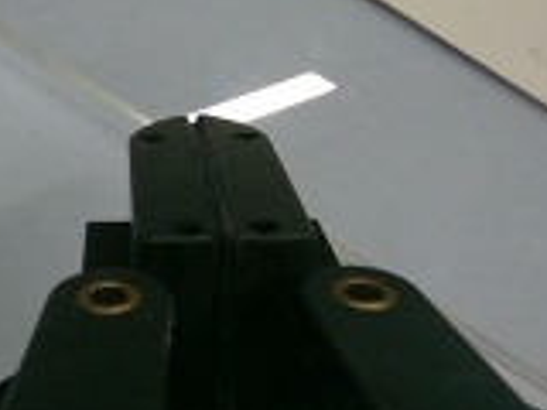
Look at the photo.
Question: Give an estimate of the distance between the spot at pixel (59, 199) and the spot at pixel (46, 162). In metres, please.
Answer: Close to 0.009 m.

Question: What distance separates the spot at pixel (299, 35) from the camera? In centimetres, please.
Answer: The camera is 18.1 cm from the spot at pixel (299, 35).

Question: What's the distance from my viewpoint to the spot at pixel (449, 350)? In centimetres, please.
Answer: Roughly 7.1 cm from the viewpoint.

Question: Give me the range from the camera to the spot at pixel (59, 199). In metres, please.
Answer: About 0.139 m from the camera.

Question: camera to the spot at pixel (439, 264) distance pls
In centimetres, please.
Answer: Depth: 16.4 cm.

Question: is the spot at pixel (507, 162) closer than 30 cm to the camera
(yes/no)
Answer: yes

